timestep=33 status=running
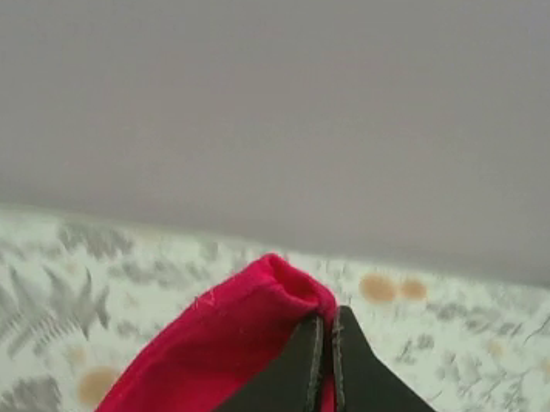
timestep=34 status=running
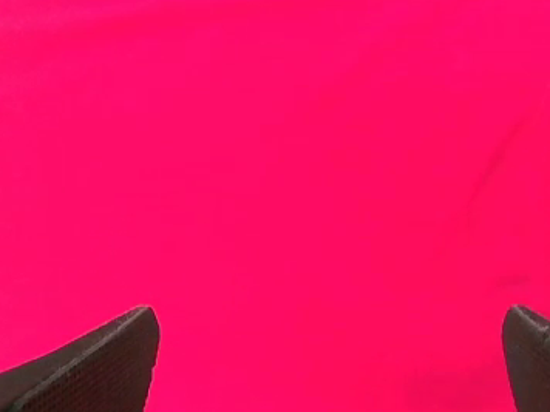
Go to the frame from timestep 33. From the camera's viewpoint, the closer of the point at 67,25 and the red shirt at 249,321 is the red shirt at 249,321.
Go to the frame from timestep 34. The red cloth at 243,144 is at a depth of 364 millimetres.
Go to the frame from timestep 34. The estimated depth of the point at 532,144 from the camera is 307 millimetres.
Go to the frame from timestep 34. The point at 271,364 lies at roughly 340 millimetres from the camera.
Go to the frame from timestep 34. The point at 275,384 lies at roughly 337 millimetres from the camera.
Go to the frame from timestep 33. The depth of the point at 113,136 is 605 millimetres.
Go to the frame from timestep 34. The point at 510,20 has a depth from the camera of 320 millimetres.
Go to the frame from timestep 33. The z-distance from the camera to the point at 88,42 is 533 millimetres.
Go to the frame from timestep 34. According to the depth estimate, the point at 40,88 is 421 millimetres from the camera.
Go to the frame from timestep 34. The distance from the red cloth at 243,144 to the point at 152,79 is 77 millimetres.
